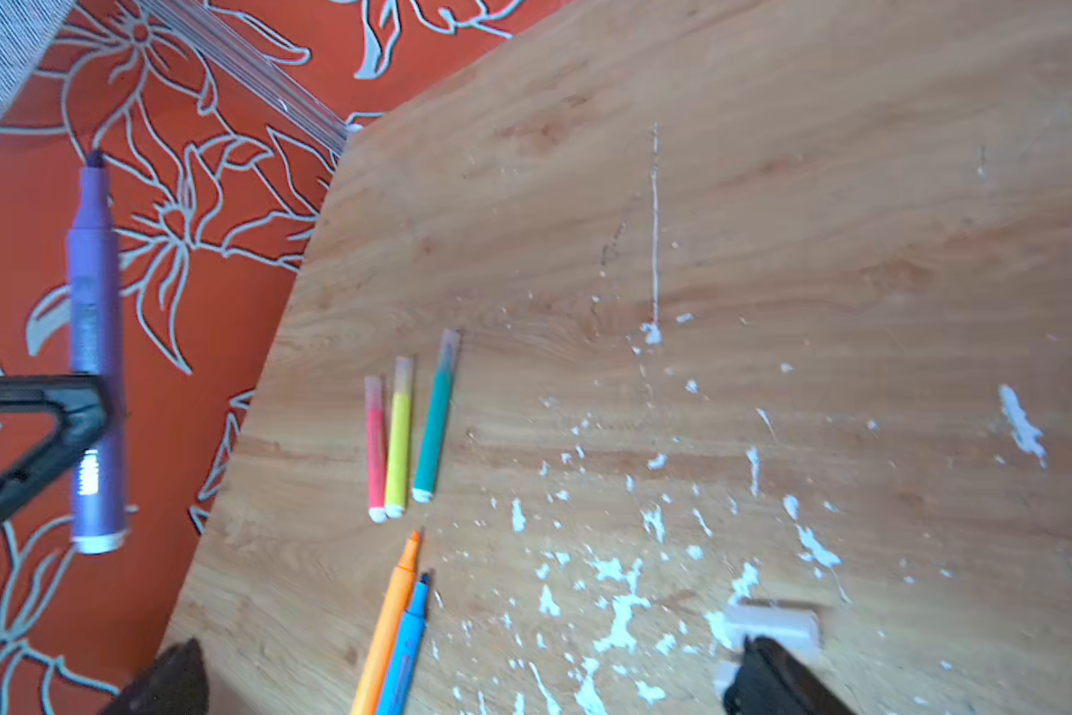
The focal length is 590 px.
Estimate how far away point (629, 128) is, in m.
0.466
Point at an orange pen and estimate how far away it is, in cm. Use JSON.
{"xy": [400, 584], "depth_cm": 42.4}
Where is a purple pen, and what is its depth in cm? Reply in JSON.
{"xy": [95, 291], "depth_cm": 19.2}
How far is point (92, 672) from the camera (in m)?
0.659
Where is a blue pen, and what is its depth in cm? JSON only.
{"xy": [406, 647], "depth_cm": 39.8}
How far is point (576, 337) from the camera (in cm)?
41.6
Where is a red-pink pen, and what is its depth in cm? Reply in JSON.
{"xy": [371, 383], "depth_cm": 55.7}
